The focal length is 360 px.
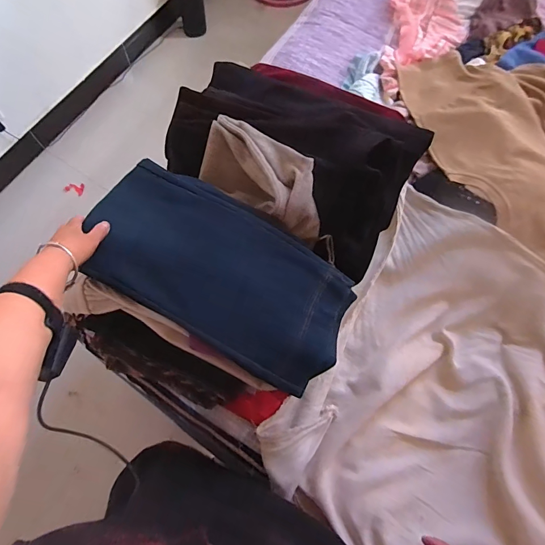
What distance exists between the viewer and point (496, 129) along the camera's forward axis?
89.1 cm

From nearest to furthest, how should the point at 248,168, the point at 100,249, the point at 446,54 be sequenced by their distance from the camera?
the point at 100,249
the point at 248,168
the point at 446,54

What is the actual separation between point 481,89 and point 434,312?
1.876ft

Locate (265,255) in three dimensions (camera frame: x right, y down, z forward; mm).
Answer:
(-15, -30, 619)

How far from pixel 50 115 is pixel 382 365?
5.629ft

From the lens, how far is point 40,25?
1378 mm

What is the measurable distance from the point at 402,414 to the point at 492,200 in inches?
20.22

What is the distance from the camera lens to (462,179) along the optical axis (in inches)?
35.40

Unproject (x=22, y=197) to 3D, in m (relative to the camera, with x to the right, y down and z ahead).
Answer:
(-1.175, -0.350, 1.556)

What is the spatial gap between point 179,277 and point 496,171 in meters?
0.740

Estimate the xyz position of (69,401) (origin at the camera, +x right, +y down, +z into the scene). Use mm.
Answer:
(-751, 474, 1282)

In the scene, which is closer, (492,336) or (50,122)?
(492,336)

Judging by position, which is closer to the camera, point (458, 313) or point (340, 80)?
point (458, 313)

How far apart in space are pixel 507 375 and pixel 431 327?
184 millimetres

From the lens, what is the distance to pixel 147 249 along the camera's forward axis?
58.6cm

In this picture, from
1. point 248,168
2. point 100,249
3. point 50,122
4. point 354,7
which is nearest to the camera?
point 100,249

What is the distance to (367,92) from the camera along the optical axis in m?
1.032

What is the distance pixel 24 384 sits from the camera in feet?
1.107

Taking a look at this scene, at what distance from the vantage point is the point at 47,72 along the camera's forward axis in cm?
148.9

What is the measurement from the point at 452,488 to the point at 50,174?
1.847 m

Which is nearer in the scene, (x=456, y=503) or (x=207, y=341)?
(x=207, y=341)

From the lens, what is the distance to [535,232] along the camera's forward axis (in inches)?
33.54

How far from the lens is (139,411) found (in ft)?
4.675
